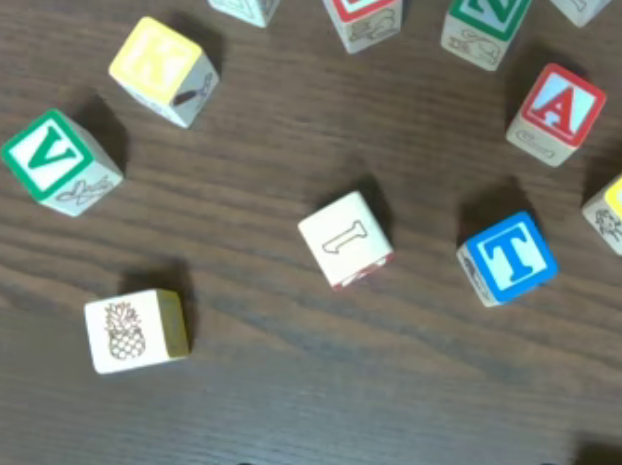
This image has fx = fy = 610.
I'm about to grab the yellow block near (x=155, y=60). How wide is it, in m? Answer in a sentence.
The yellow block near (x=155, y=60) measures 0.030 m across.
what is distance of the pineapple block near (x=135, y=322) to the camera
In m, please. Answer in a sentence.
Relative to the camera, the pineapple block near (x=135, y=322) sits at a depth of 0.247 m.
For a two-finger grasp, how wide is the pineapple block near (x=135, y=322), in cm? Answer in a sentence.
To grasp the pineapple block near (x=135, y=322), the gripper must open about 3.8 cm.
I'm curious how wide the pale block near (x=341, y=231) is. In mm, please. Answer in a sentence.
For the pale block near (x=341, y=231), the width is 29 mm.
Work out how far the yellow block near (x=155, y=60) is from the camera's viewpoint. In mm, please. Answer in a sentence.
From the lens, the yellow block near (x=155, y=60) is about 256 mm away.
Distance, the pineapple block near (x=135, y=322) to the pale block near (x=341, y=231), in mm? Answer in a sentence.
The direct distance between the pineapple block near (x=135, y=322) and the pale block near (x=341, y=231) works out to 92 mm.
